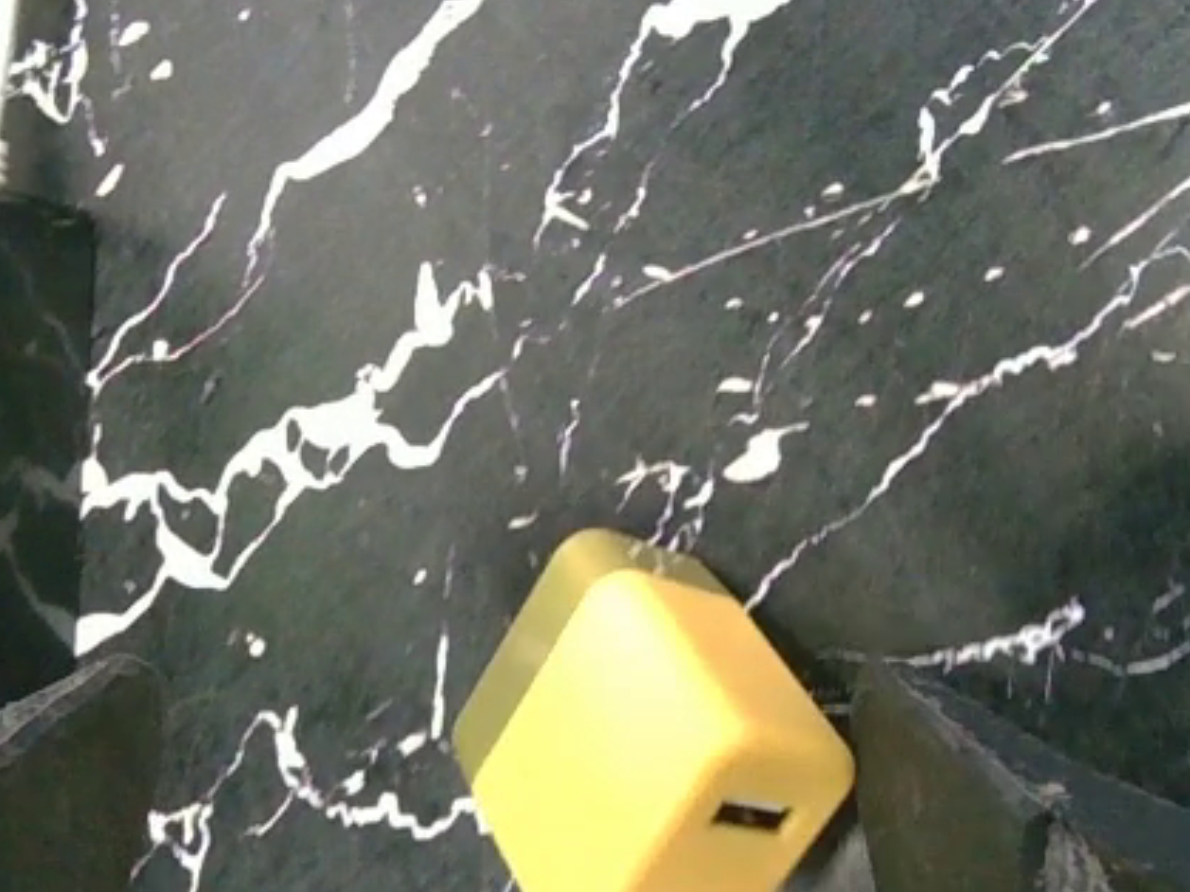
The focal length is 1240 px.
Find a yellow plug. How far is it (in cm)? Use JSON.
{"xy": [657, 768], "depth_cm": 15.1}
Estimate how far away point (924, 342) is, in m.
0.17
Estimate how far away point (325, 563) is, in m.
0.22
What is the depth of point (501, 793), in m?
0.17
